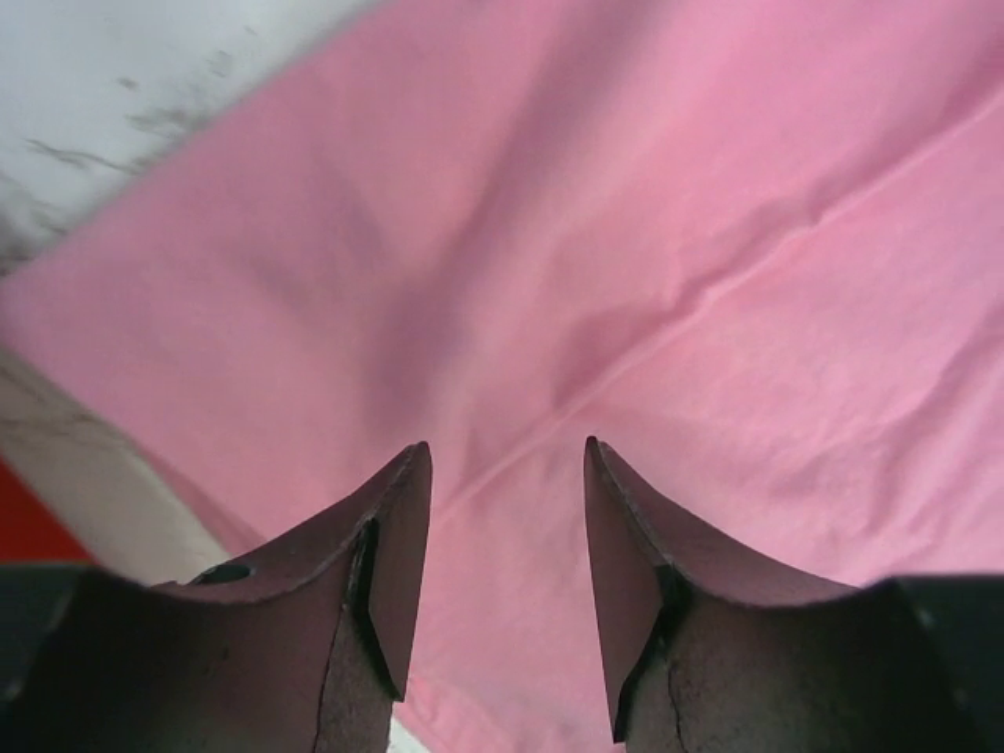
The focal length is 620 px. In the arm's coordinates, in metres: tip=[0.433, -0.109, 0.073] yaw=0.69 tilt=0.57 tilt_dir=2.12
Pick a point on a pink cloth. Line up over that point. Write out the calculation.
Pink cloth: at (695, 234)
Where the gripper would land: (490, 376)
Gap right in the image ≈ 0.067 m
Gap up in the image ≈ 0.046 m
Image right, in the arm's axes = (cos(yaw), sin(yaw)) = (cos(0.69), sin(0.69)) = (0.771, 0.637)
Image up, in the arm's axes = (-sin(yaw), cos(yaw)) = (-0.637, 0.771)
Move = gap right * image right + gap up * image up = 0.067 * (0.771, 0.637) + 0.046 * (-0.637, 0.771) = (0.022, 0.078) m
New position = tip + move = (0.433, -0.109) + (0.022, 0.078) = (0.455, -0.031) m
Distance to move = sqrt(0.022^2 + 0.078^2) = 0.081 m
Lined up already (within 0.02 m)? 0.081 >= 0.02, so no
